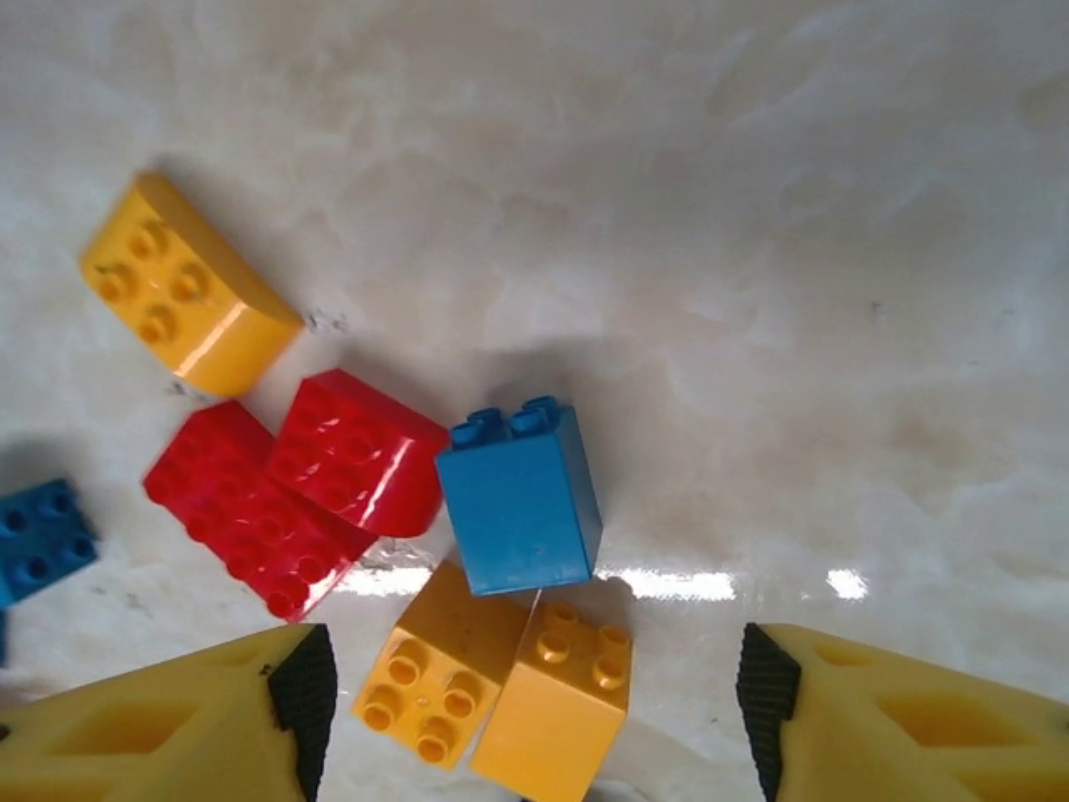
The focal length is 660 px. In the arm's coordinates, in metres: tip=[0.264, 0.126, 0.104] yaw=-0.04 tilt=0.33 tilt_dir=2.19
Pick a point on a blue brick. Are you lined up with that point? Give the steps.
Blue brick: at (521, 497)
Spot straight below the gripper: (603, 478)
Offset right in the picture: about -0.018 m
Offset up in the picture: about 0.001 m
Picture right, in the arm's axes = (cos(yaw), sin(yaw)) = (cos(-0.04), sin(-0.04)) = (0.999, -0.040)
Picture up, in the arm's axes = (-sin(yaw), cos(yaw)) = (0.040, 0.999)
Move = offset right * picture right + offset up * picture up = -0.018 * (0.999, -0.040) + 0.001 * (0.040, 0.999) = (-0.018, 0.002) m
Goal = tip + move = (0.264, 0.126) + (-0.018, 0.002) = (0.246, 0.128) m
Length of the move = sqrt((-0.018)^2 + 0.002^2) = 0.018 m
Lined up (within 0.02 m)? 0.018 < 0.02, so yes
